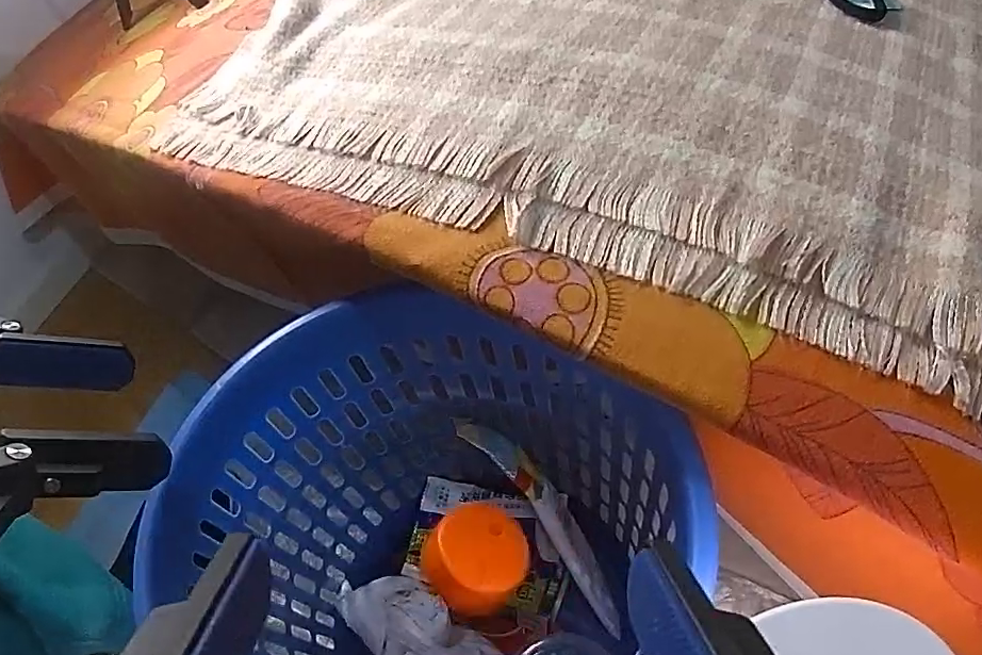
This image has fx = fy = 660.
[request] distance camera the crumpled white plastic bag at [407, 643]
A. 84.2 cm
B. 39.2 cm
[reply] B
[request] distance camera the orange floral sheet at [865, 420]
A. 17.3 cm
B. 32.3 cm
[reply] A
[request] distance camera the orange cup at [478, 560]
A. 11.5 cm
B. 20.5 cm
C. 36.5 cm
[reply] C
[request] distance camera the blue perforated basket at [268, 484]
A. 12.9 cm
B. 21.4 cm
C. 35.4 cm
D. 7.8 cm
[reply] C
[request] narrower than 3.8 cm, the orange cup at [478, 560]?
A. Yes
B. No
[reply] B
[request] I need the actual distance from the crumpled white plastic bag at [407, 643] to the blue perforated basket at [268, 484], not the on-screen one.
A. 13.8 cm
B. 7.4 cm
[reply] A
